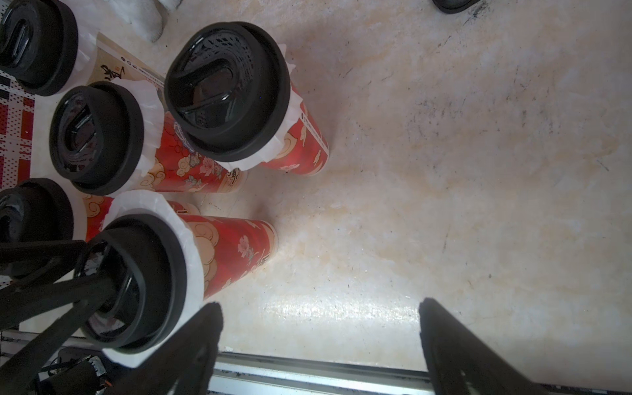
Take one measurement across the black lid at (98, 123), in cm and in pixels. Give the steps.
Actual size ~ 8.8 cm
Opposite edges: (86, 192), (106, 81)
Size in the image = sqrt((106 - 86)**2 + (192 - 81)**2) = 113 px
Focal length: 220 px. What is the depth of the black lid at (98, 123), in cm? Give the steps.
Distance = focal length * actual size / size in the image = 220 * 8.8 / 113 = 17.1 cm
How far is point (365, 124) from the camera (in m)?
0.301
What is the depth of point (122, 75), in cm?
25.6
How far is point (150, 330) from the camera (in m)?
0.146
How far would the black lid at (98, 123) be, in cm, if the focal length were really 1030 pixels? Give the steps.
Distance = focal length * actual size / size in the image = 1030 * 8.8 / 113 = 80.2 cm
